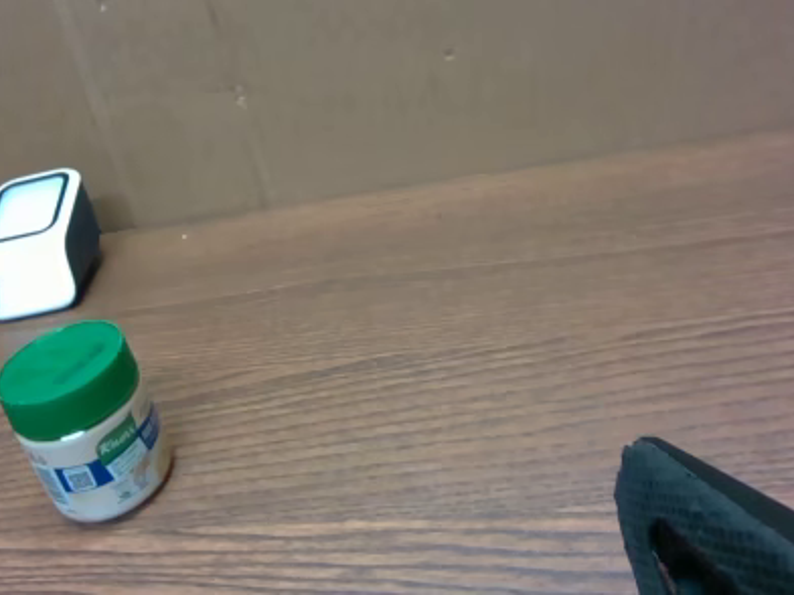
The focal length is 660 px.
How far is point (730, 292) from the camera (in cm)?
38.6
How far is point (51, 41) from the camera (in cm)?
61.3
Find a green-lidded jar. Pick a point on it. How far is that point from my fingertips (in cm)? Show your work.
Where the fingertips would meet: pixel (304, 469), depth: about 9.5 cm
Green-lidded jar: pixel (71, 391), depth: about 30.2 cm
Ahead = object depth - fingertip depth = 30.2 - 9.5 = 20.7 cm
Right of the fingertips: about -10.8 cm
Down from the fingertips: about 4.1 cm
Straight-line distance = sqrt(ahead^2 + right^2 + down^2) = sqrt(20.7^2 + (-10.8)^2 + 4.1^2) = 23.7 cm
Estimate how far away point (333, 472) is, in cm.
33.3
